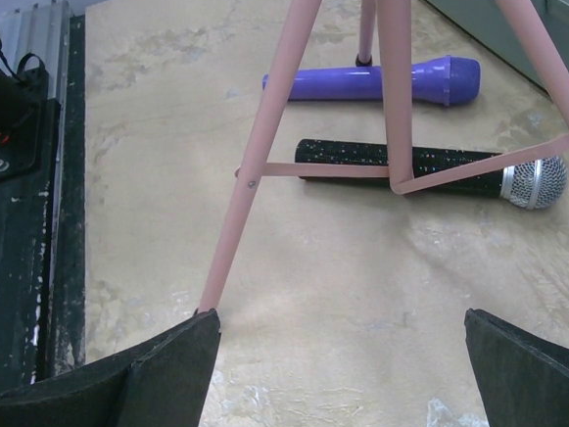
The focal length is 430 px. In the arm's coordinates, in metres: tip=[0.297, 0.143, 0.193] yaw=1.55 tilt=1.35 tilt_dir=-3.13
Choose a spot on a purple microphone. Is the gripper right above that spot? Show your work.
Purple microphone: at (446, 75)
Going straight down, the gripper lands at: (376, 419)
Offset right in the picture ≈ 0.087 m
Offset up in the picture ≈ 0.300 m
Picture right, in the arm's axes = (cos(yaw), sin(yaw)) = (cos(1.55), sin(1.55)) = (0.021, 1.000)
Picture up, in the arm's axes = (-sin(yaw), cos(yaw)) = (-1.000, 0.021)
Move = offset right × picture right + offset up × picture up = 0.087 × (0.021, 1.000) + 0.300 × (-1.000, 0.021) = (-0.298, 0.093) m
New position = tip + move = (0.297, 0.143) + (-0.298, 0.093) = (-0.001, 0.236) m
Length of the move = √((-0.298)² + 0.093²) = 0.312 m
Lined up (within 0.02 m)? 0.312 ≥ 0.02, so no
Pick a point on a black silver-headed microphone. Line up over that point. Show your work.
Black silver-headed microphone: at (529, 183)
Going straight down, the gripper lands at: (376, 419)
Offset right in the picture ≈ 0.134 m
Offset up in the picture ≈ 0.162 m
Picture right, in the arm's axes = (cos(yaw), sin(yaw)) = (cos(1.55), sin(1.55)) = (0.021, 1.000)
Picture up, in the arm's axes = (-sin(yaw), cos(yaw)) = (-1.000, 0.021)
Move = offset right × picture right + offset up × picture up = 0.134 × (0.021, 1.000) + 0.162 × (-1.000, 0.021) = (-0.159, 0.137) m
New position = tip + move = (0.297, 0.143) + (-0.159, 0.137) = (0.138, 0.280) m
Length of the move = √((-0.159)² + 0.137²) = 0.210 m
Lined up to begin with (within 0.02 m)? 0.210 ≥ 0.02, so no
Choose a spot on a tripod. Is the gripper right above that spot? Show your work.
Tripod: at (529, 31)
Going straight down, the gripper lands at: (376, 419)
Offset right in the picture ≈ 0.099 m
Offset up in the picture ≈ 0.148 m
Picture right, in the arm's axes = (cos(yaw), sin(yaw)) = (cos(1.55), sin(1.55)) = (0.021, 1.000)
Picture up, in the arm's axes = (-sin(yaw), cos(yaw)) = (-1.000, 0.021)
Move = offset right × picture right + offset up × picture up = 0.099 × (0.021, 1.000) + 0.148 × (-1.000, 0.021) = (-0.146, 0.102) m
New position = tip + move = (0.297, 0.143) + (-0.146, 0.102) = (0.151, 0.245) m
Length of the move = √((-0.146)² + 0.102²) = 0.178 m
Lined up (within 0.02 m)? 0.178 ≥ 0.02, so no
